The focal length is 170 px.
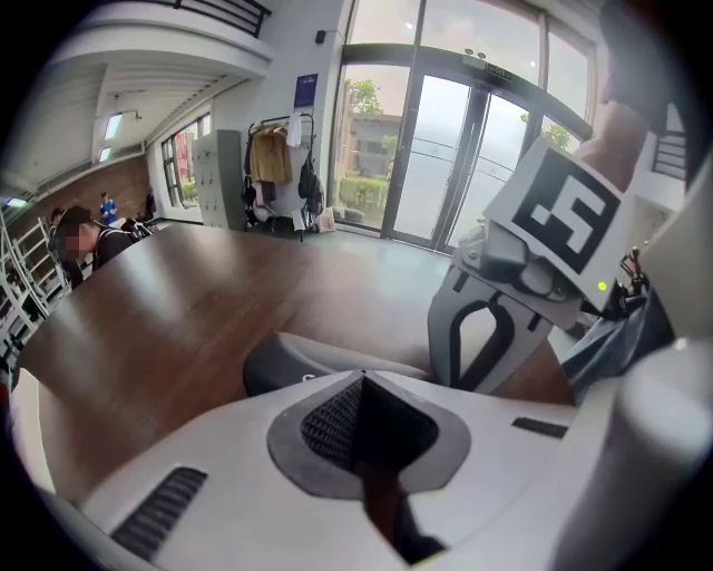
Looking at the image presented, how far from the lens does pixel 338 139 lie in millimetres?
1849

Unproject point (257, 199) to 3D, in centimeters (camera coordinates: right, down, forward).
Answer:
(-141.9, -122.4, 197.5)

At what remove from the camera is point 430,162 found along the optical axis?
174.3 centimetres

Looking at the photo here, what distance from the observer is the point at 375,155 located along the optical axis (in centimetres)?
189.8

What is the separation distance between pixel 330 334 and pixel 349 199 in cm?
258.9

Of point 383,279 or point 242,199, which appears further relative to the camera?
point 242,199

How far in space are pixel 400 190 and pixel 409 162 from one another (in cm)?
38.2

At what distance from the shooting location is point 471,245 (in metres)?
0.107

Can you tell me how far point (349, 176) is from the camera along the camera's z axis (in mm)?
2166

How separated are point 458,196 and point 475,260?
2.389m

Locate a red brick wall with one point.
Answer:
(132, 186)

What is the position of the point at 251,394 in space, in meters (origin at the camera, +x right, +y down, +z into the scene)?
(-0.099, 0.098, 0.123)

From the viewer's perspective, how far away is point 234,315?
190 mm

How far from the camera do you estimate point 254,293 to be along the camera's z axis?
227 mm

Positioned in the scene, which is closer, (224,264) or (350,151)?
(224,264)

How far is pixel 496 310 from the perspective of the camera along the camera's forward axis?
0.109 metres

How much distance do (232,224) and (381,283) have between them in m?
3.165

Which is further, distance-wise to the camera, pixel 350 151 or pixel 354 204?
pixel 354 204
